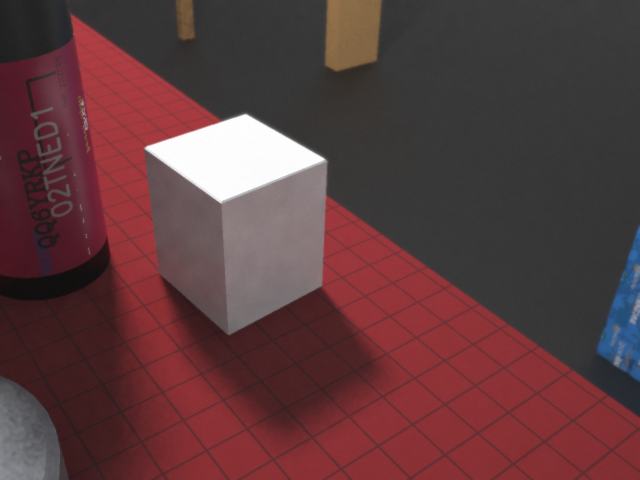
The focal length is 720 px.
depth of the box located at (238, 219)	324 mm
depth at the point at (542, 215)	2217 mm
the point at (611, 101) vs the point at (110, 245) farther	the point at (611, 101)
